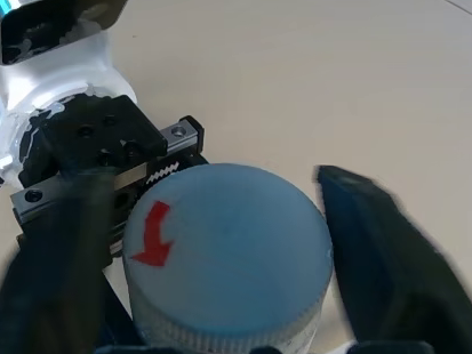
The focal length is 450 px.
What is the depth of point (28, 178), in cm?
16.1
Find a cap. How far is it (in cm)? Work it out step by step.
Pixel: (226, 247)
Edges: (123, 266), (333, 266)
Apparent size = 333 - 123 = 210 px
Physical size ≈ 5.0 cm
Depth = focal length × physical size / apparent size = 450 × 5.0 / 210 = 10.7 cm
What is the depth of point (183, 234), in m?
0.11
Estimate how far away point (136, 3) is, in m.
0.60
